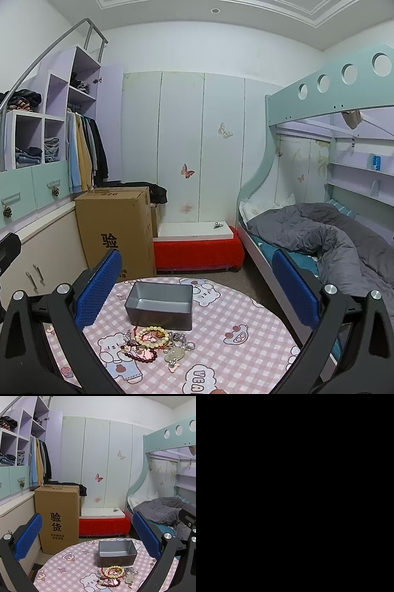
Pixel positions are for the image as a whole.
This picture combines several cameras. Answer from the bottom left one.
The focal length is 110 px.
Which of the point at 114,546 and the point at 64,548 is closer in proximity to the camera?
the point at 114,546

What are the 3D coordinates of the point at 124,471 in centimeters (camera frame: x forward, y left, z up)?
(174.4, -43.4, 35.8)

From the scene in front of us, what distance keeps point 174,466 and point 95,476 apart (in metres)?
1.616

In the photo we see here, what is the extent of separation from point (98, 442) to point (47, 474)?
88.8 cm

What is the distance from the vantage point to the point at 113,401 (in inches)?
56.47

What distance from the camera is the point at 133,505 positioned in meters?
1.655

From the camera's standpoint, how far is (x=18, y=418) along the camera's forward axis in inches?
25.42

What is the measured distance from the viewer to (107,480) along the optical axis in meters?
1.749

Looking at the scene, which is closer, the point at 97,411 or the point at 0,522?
the point at 0,522

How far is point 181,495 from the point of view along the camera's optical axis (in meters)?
1.808

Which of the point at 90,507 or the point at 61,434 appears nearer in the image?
the point at 61,434

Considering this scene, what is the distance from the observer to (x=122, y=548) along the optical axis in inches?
17.70

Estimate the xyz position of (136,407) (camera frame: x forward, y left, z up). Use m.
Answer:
(1.506, -0.767, 1.542)

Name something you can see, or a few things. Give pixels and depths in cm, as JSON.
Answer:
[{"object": "empty grey metal box", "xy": [116, 553], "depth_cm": 44.3}, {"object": "pink checked cloth", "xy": [68, 565], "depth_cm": 35.7}, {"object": "tall cardboard box", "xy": [57, 518], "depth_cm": 105.1}]

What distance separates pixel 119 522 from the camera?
5.084 feet

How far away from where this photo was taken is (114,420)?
1.529m

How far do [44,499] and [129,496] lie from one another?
133.6cm

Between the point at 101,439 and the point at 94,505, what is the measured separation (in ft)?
3.439
